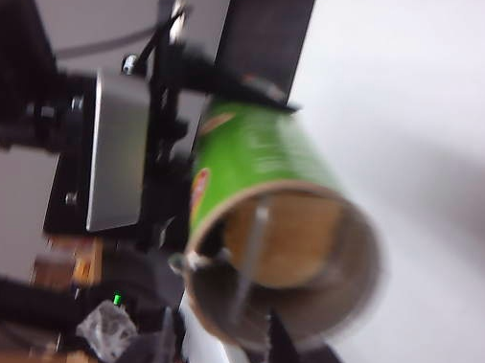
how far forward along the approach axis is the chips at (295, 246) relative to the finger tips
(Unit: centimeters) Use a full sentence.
Along the tool axis, the chips at (295, 246) sit beyond the tool tip by 5.9 cm.
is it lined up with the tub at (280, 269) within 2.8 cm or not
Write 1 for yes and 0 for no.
0
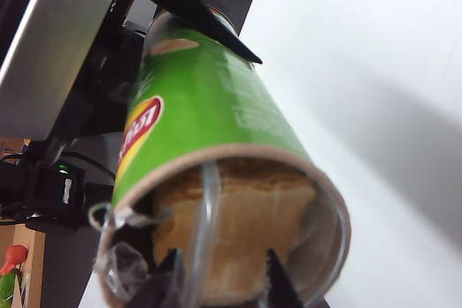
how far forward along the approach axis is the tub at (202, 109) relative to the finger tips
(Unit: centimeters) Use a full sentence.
Along the tool axis, the tub at (202, 109) sits beyond the tool tip by 4.6 cm.
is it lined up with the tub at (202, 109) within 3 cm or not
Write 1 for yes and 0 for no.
1
